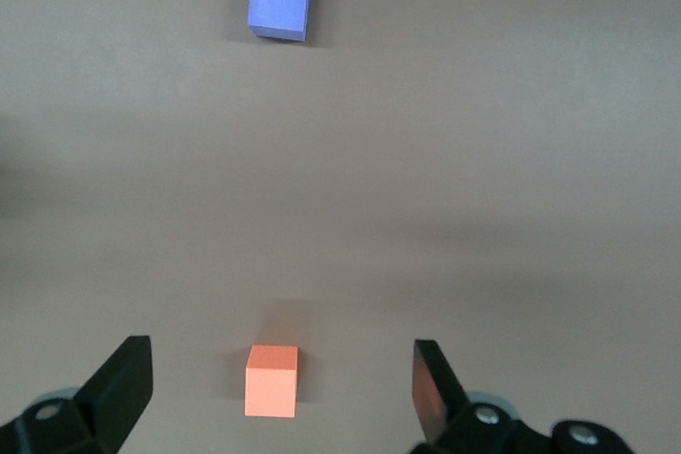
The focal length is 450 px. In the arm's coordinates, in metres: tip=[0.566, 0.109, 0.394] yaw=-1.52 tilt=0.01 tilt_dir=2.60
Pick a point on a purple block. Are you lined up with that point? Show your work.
Purple block: pixel (280, 4)
Where the gripper would land: (305, 195)
Offset right in the picture ≈ -0.022 m
Offset up in the picture ≈ 0.210 m
Picture right, in the arm's axes = (cos(yaw), sin(yaw)) = (cos(-1.52), sin(-1.52)) = (0.051, -0.999)
Picture up, in the arm's axes = (-sin(yaw), cos(yaw)) = (0.999, 0.051)
Move = offset right * picture right + offset up * picture up = -0.022 * (0.051, -0.999) + 0.210 * (0.999, 0.051) = (0.209, 0.033) m
Target = tip + move = (0.566, 0.109) + (0.209, 0.033) = (0.775, 0.142) m
Length of the move = sqrt(0.209^2 + 0.033^2) = 0.212 m
Lined up (within 0.02 m)? 0.212 >= 0.02, so no
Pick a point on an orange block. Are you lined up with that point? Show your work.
Orange block: pixel (273, 381)
Where the gripper would land: (305, 195)
Offset right in the picture ≈ -0.041 m
Offset up in the picture ≈ -0.219 m
Picture right, in the arm's axes = (cos(yaw), sin(yaw)) = (cos(-1.52), sin(-1.52)) = (0.051, -0.999)
Picture up, in the arm's axes = (-sin(yaw), cos(yaw)) = (0.999, 0.051)
Move = offset right * picture right + offset up * picture up = -0.041 * (0.051, -0.999) + (-0.219) * (0.999, 0.051) = (-0.221, 0.030) m
Target = tip + move = (0.566, 0.109) + (-0.221, 0.030) = (0.345, 0.139) m
Length of the move = sqrt((-0.221)^2 + 0.030^2) = 0.223 m
Lined up (within 0.02 m)? 0.223 >= 0.02, so no
